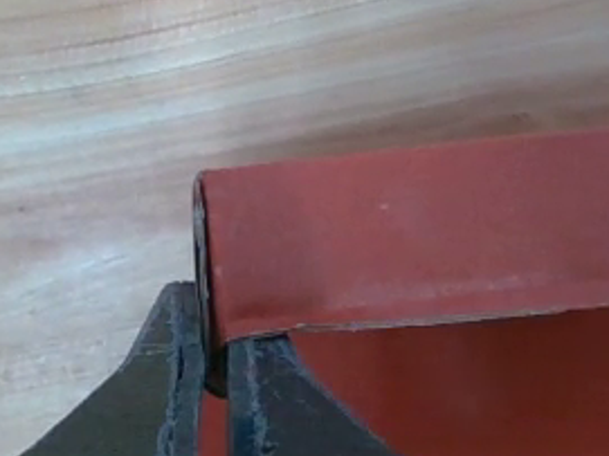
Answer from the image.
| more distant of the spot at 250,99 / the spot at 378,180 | the spot at 250,99 |
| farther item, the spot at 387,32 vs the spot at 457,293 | the spot at 387,32 |
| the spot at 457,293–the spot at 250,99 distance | 92 mm |
